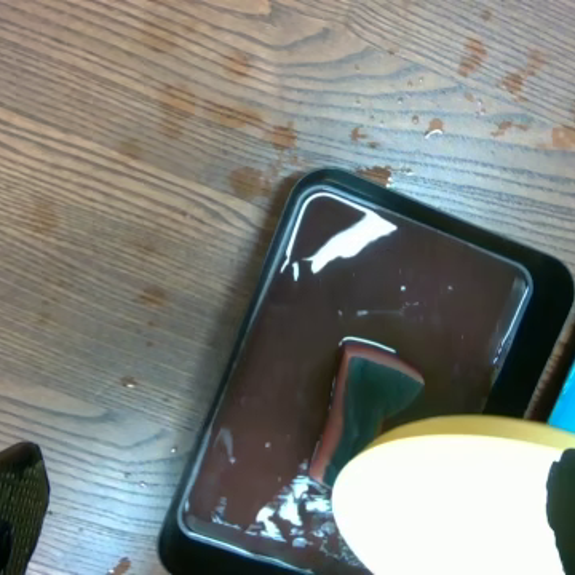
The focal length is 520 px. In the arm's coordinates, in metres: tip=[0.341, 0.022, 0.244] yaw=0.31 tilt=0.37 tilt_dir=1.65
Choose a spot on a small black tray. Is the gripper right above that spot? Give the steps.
Small black tray: pixel (505, 404)
Going straight down, the gripper lands at: (264, 303)
Gap right in the picture ≈ 0.162 m
Gap up in the picture ≈ -0.069 m
Picture right, in the arm's axes = (cos(yaw), sin(yaw)) = (cos(0.31), sin(0.31)) = (0.952, 0.305)
Picture up, in the arm's axes = (-sin(yaw), cos(yaw)) = (-0.305, 0.952)
Move = gap right · picture right + gap up · picture up = 0.162 · (0.952, 0.305) + (-0.069) · (-0.305, 0.952) = (0.175, -0.016) m
Target = tip + move = (0.341, 0.022) + (0.175, -0.016) = (0.516, 0.006) m
Distance to move = √(0.175² + (-0.016)²) = 0.176 m
Lined up (within 0.02 m)? 0.176 ≥ 0.02, so no
